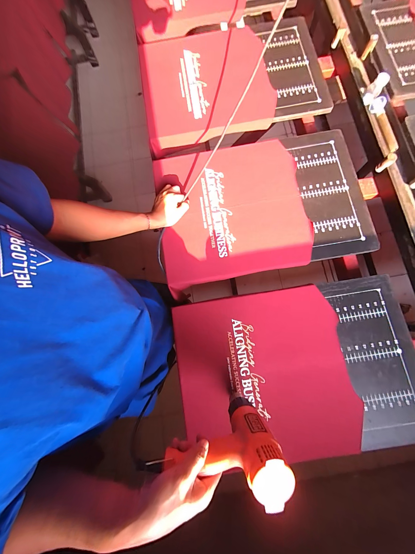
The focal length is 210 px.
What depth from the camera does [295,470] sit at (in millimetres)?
1323

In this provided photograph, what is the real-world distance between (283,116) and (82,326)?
83.8 centimetres

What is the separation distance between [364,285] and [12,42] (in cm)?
194.0

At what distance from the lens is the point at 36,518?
270 mm

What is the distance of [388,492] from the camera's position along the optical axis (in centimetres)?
113.6

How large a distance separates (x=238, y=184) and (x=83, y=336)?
1.893 feet

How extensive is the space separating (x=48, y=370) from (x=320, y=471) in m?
1.753

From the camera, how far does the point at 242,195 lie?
2.078 feet

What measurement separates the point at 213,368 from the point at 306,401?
236 millimetres

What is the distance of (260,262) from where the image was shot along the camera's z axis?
57.2 cm

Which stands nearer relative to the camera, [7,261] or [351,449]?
[7,261]

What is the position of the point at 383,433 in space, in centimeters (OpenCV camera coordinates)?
(41.9, 37.2, 49.6)

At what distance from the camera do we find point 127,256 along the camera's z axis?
1.512 meters

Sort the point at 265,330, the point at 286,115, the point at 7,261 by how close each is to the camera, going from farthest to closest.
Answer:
the point at 286,115 → the point at 265,330 → the point at 7,261

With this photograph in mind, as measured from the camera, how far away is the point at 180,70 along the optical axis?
0.780 meters

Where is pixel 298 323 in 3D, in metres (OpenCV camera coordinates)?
(0.241, 0.122, 0.551)

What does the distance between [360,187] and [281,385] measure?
633 mm

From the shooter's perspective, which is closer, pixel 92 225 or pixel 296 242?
pixel 92 225

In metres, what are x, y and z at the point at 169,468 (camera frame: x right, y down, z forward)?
(-0.054, 0.272, 0.296)

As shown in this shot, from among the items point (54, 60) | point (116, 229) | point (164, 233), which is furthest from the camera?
point (54, 60)

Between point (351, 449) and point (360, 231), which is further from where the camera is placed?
point (360, 231)

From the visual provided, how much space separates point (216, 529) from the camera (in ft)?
3.257

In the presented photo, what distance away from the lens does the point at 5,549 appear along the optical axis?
10.20 inches
